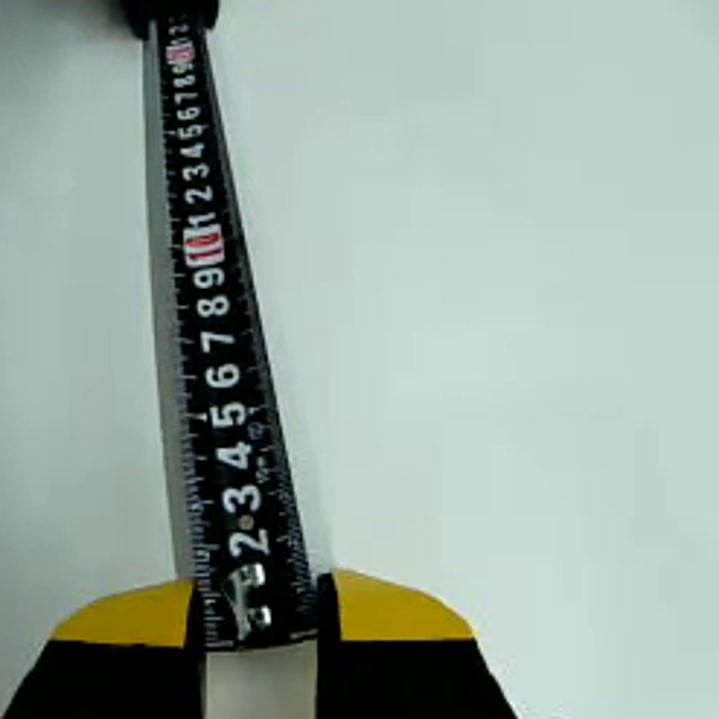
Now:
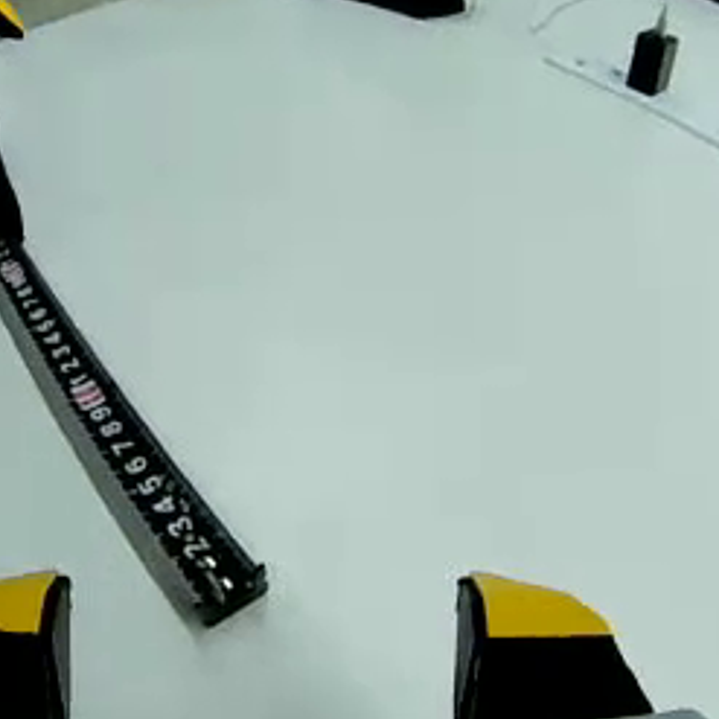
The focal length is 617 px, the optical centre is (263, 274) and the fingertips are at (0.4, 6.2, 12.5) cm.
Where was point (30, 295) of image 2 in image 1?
[189, 87]
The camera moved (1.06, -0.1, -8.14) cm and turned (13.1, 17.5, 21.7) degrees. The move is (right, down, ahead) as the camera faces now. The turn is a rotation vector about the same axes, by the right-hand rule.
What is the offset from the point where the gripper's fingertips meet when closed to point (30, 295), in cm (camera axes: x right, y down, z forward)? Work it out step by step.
Same point in image 1: (189, 87)
Lens distortion: too large to triangulate
Estimated depth ≈ 27.8 cm
Right of the camera ≈ -11.0 cm
Down from the camera ≈ 1.0 cm
Offset = (right, down, depth) - fingertips = (-11.0, 1.0, 27.8) - (0.4, 6.2, 12.5) = (-11.4, -5.2, 15.3) cm
Would the fingertips close on that exact spot? no
